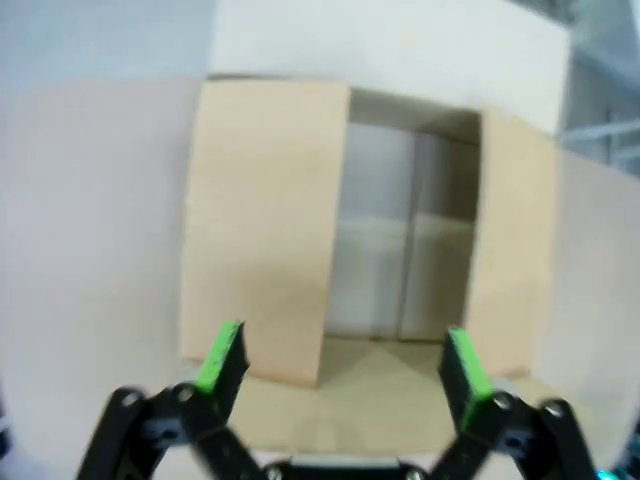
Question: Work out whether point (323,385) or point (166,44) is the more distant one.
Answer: Point (166,44), I'd say.

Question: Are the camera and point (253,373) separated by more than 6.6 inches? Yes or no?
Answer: yes

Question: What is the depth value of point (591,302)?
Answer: Roughly 17.9 inches from the viewpoint.

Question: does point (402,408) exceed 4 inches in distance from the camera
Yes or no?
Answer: yes

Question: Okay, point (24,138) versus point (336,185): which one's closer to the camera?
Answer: Point (336,185), by the look of it.

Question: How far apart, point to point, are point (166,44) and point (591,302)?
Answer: Just about 56.9 inches.

